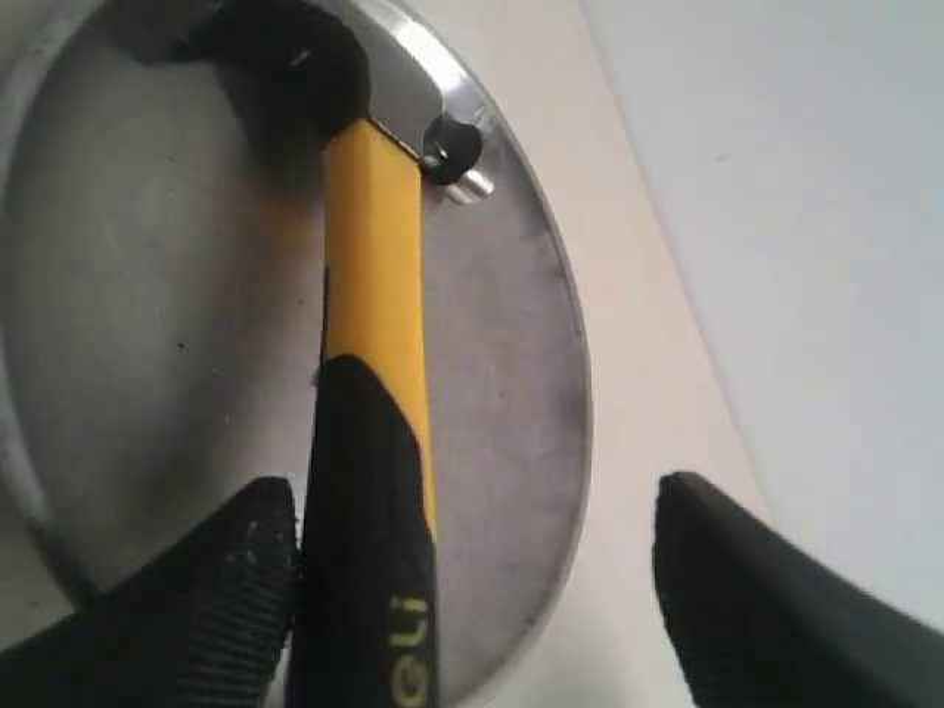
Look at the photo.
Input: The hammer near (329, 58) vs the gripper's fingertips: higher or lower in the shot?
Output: higher
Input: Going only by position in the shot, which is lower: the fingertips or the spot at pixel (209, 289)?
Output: the fingertips
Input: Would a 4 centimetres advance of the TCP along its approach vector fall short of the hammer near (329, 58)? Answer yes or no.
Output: yes
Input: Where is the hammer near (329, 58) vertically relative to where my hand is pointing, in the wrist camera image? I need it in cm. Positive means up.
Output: 7.3
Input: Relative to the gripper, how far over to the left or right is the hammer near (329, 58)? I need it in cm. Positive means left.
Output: 3.5
